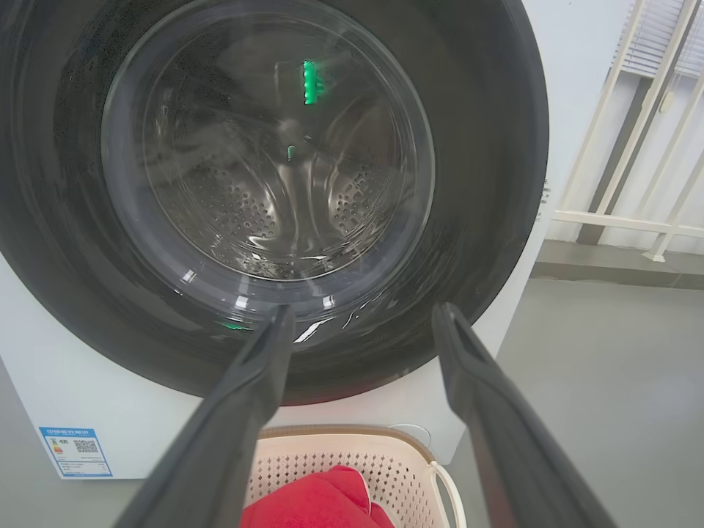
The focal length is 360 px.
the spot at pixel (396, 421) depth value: 19.9 in.
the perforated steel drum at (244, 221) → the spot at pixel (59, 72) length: 7.7 in.
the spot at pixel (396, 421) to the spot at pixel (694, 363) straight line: 39.4 in.
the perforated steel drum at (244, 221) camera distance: 15.6 in.
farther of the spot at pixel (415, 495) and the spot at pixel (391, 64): The spot at pixel (415, 495).
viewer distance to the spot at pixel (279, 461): 19.0 in.
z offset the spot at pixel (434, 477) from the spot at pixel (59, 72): 7.7 in.
